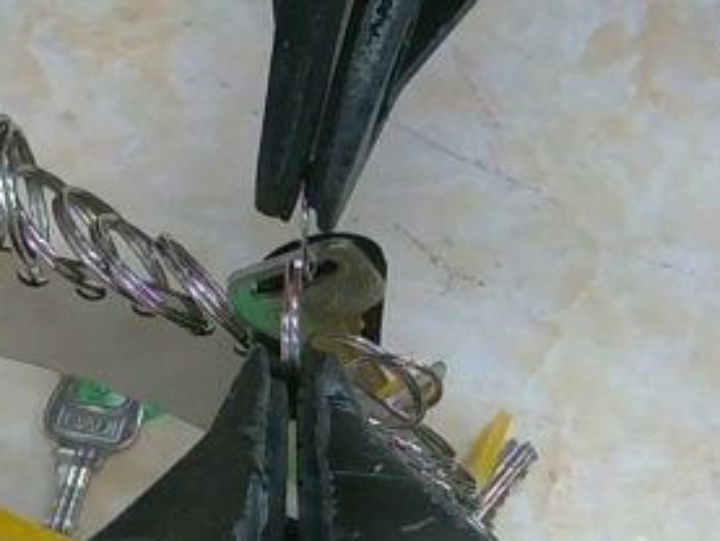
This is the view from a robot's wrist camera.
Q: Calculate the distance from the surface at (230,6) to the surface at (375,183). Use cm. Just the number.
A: 9.7
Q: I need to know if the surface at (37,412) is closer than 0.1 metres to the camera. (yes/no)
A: no
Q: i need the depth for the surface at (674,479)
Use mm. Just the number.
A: 255
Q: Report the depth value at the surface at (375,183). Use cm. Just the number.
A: 31.0
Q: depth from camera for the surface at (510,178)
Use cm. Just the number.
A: 31.3
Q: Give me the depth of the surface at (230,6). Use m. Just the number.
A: 0.358
